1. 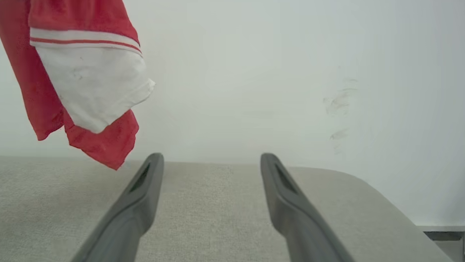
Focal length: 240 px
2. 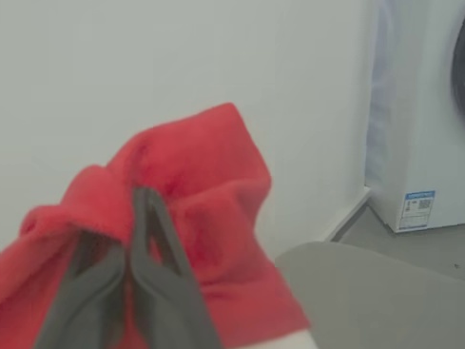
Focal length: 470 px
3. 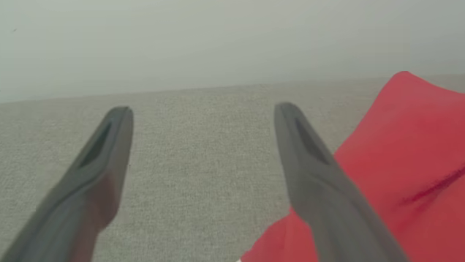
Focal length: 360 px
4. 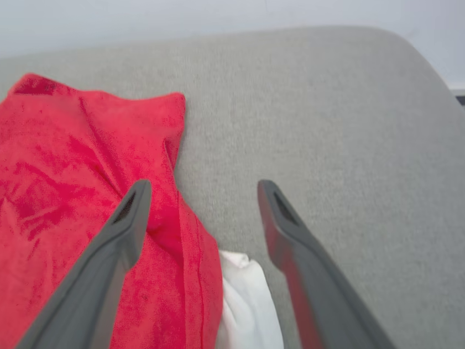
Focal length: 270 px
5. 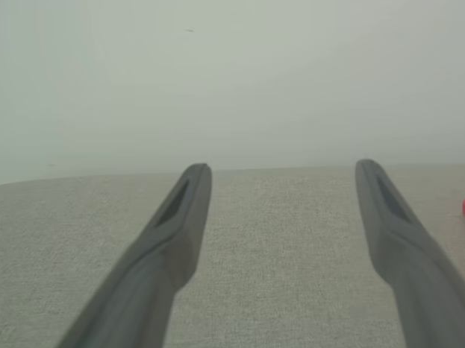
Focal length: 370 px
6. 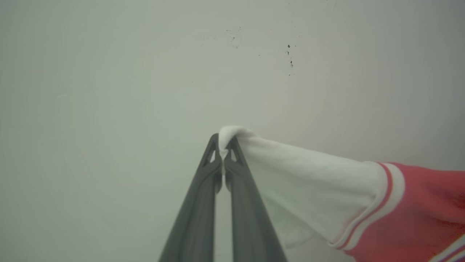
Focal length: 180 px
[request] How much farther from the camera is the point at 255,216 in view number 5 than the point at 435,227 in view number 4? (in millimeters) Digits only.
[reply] 139
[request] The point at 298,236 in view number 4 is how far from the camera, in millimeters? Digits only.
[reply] 80
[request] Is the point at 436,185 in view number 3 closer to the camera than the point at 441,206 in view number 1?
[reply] Yes
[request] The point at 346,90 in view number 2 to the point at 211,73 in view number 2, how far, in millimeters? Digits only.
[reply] 344
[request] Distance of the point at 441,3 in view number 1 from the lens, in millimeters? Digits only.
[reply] 598
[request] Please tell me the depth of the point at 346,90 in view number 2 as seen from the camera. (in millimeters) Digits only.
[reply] 864
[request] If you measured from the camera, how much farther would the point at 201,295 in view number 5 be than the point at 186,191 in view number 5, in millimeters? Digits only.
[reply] 197
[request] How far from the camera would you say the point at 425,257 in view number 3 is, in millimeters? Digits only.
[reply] 213
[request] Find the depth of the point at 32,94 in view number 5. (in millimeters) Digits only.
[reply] 642
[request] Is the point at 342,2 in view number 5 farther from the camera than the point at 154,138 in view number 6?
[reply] Yes
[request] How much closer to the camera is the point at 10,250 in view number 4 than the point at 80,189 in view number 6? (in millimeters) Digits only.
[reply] 125
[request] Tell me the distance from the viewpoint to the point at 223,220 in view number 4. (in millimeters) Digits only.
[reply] 234
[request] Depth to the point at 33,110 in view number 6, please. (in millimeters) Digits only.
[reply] 297
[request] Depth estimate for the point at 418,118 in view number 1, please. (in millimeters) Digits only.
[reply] 689
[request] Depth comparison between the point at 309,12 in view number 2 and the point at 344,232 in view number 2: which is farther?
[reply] point at 344,232 in view number 2
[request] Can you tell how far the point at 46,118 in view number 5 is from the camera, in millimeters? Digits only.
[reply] 661
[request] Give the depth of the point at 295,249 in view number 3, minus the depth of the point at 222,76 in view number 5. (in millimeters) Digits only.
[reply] -397
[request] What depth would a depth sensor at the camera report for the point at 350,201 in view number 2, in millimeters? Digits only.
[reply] 977
